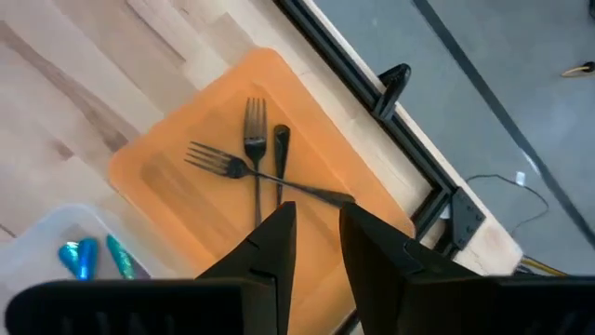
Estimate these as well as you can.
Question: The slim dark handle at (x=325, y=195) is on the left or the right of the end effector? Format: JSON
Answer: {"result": "right"}

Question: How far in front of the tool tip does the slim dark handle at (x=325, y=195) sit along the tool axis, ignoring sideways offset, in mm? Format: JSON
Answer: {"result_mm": 229}

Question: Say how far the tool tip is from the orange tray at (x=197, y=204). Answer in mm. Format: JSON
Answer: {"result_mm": 244}

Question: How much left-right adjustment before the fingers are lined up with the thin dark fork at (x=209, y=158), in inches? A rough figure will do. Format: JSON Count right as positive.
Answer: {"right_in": -4}

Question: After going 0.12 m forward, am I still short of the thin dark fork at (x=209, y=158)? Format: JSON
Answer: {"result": true}

